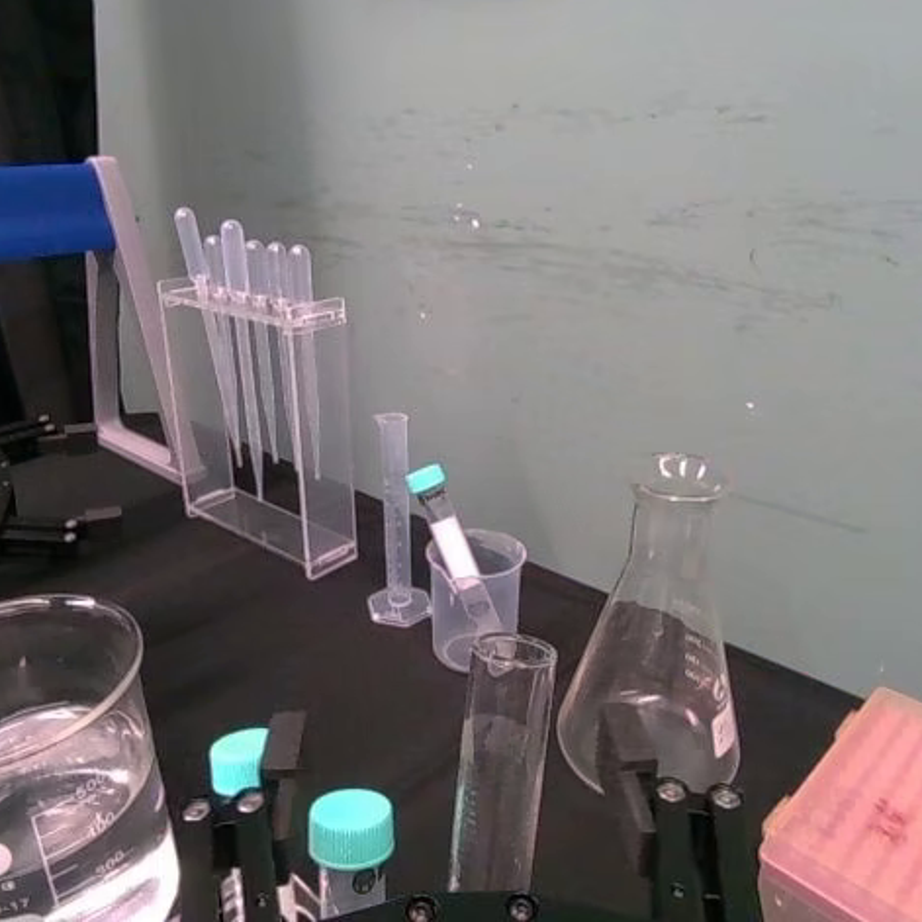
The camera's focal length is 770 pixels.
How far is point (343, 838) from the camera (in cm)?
17.8
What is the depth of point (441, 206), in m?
0.861
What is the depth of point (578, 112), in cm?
71.1
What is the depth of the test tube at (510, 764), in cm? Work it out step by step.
Real span ~ 1.7 cm
Edge pixels: (461, 760), (542, 768)
Span in the image = sqrt((542 - 461)**2 + (768 - 760)**2) = 81 px
Depth = focal length * real span / span in the image = 770 * 1.7 / 81 = 16.2 cm
